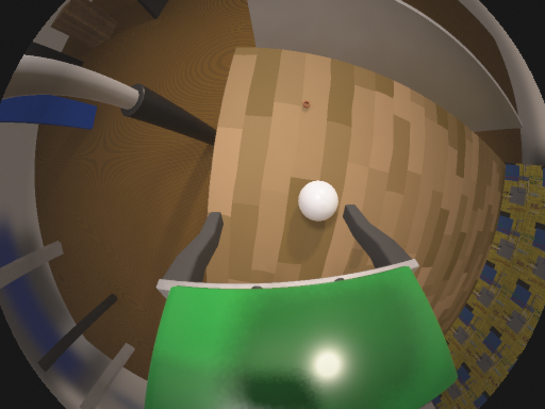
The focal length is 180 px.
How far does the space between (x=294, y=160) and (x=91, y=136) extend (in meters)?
1.99

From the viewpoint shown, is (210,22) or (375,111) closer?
(375,111)

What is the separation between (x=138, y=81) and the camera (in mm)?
934

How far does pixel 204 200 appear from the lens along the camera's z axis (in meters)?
1.10

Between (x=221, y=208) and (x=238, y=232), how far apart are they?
0.06 m

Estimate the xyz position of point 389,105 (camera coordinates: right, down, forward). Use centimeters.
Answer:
(26.6, -22.5, 30.9)

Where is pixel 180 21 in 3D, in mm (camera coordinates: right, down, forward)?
(-788, -1562, 822)

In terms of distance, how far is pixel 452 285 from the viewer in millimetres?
399

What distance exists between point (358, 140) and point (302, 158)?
0.13 metres

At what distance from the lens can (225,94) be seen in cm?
31.7

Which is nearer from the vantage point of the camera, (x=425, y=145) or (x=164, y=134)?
(x=425, y=145)

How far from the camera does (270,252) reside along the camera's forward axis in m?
0.38

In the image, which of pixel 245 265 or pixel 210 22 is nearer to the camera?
pixel 245 265

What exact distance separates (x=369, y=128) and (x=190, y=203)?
109.5 cm

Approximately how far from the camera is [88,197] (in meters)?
1.12

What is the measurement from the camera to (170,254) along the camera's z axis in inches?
46.44

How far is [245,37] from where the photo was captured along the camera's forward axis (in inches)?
34.63
